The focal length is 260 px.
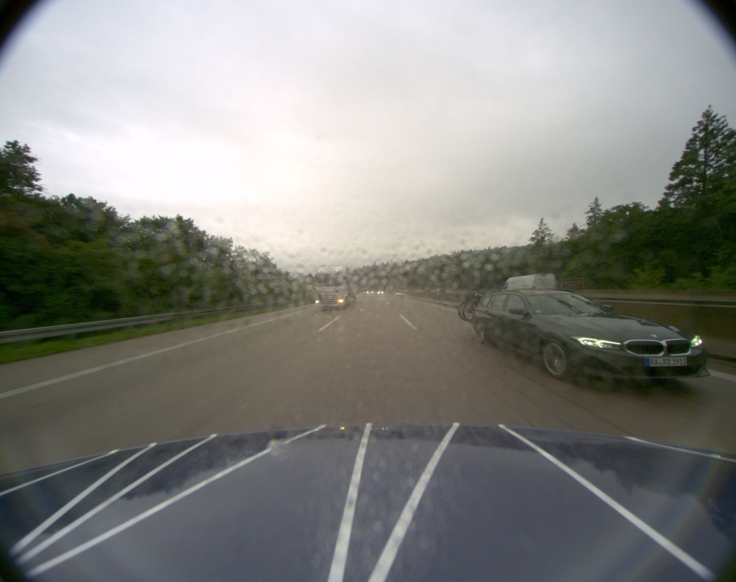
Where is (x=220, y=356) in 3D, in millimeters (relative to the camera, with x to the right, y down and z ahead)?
(-4075, 1701, 7082)

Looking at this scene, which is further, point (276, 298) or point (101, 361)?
point (276, 298)

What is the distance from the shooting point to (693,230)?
44.5 metres

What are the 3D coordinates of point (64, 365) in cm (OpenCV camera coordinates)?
(-784, 182, 663)

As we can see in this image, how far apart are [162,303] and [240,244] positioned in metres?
63.3

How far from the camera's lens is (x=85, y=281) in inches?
470

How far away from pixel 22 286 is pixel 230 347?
957 cm

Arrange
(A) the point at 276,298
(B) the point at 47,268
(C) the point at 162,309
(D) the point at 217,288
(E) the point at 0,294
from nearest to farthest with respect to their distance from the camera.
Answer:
(E) the point at 0,294 → (B) the point at 47,268 → (C) the point at 162,309 → (D) the point at 217,288 → (A) the point at 276,298

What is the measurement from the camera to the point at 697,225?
4545cm

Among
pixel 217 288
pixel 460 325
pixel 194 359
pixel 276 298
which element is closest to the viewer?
pixel 194 359

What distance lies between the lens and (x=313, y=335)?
997cm

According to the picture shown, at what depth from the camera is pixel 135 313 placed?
14111mm

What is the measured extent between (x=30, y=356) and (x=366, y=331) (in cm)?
984

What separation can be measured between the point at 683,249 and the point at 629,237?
96.4 ft

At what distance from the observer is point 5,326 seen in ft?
31.4

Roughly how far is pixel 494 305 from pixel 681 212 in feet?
206

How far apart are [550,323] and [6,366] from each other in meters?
13.3

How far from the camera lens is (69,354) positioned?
773 centimetres

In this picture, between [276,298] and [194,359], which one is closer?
[194,359]

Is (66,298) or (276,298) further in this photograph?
(276,298)

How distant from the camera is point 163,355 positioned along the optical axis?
24.2ft

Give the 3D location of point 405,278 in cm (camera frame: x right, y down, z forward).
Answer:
(917, -396, 6614)

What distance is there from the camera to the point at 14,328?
9.49 metres
